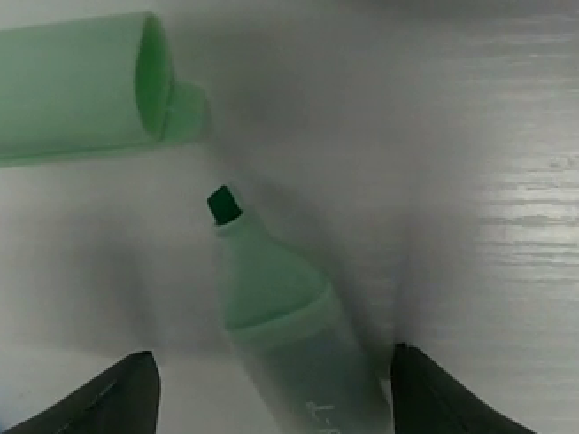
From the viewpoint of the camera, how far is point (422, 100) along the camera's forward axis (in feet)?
0.41

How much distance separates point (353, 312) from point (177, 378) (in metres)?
0.04

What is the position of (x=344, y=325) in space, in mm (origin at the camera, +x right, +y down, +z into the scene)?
(11, 22, 140)

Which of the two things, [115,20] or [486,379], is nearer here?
[115,20]

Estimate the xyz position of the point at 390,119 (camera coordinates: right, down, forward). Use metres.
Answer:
(0.018, -0.017, 0.127)

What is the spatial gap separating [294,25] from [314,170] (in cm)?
2.6

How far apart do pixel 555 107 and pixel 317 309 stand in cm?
5.6

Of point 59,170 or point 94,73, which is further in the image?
point 59,170

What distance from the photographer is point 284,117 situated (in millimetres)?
128

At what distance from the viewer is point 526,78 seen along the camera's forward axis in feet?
0.40

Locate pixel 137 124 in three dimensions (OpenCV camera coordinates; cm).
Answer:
(-2.5, -1.5, 11.6)

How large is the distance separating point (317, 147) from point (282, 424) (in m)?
0.06

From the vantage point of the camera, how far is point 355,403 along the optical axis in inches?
5.61

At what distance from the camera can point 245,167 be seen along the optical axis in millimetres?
133

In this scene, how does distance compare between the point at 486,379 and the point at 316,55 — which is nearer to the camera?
the point at 316,55

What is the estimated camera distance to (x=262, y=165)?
0.13 metres

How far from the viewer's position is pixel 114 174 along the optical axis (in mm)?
136

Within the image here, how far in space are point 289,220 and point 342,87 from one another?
0.090ft

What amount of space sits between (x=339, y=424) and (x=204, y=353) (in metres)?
0.03

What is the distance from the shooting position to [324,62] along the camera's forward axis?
0.12 meters

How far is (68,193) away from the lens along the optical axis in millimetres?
139
